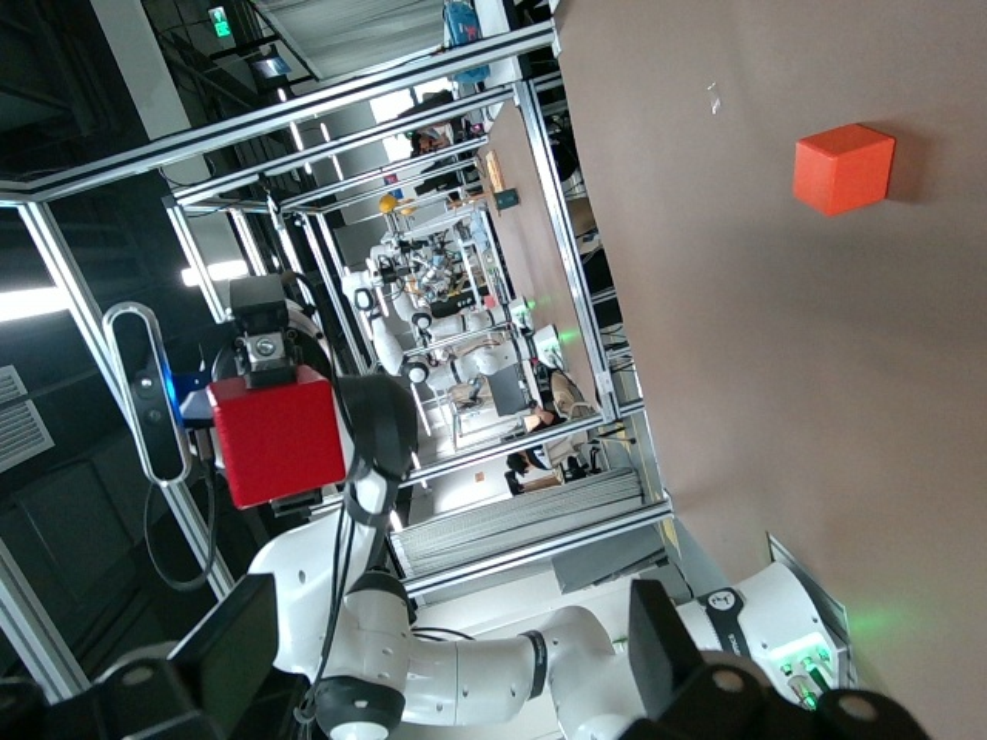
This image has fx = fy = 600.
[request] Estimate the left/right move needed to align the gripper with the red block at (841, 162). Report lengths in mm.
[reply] Around 267 mm right.
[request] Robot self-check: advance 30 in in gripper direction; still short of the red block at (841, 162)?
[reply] No
